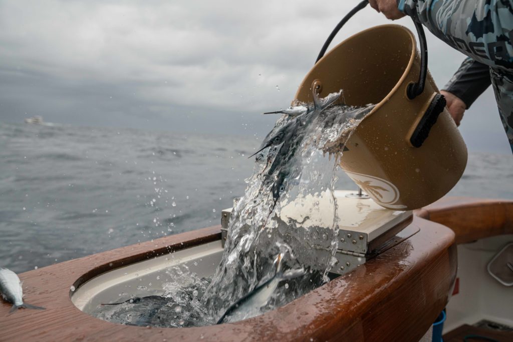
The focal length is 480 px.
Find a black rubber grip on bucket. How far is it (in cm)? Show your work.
Pixel: (428, 120)
Edge pixels: (413, 146), (443, 95)
Size in pixels = √((443 − 413)² + (146 − 95)²) = 59 px
Real size ≈ 13.4 cm
Distance from the camera = focal length × real size / size in pixels = 480 × 13.4 / 59 = 109.0 cm
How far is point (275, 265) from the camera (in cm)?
115.8
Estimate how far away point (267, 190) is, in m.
1.18
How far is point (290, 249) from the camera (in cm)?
118.1
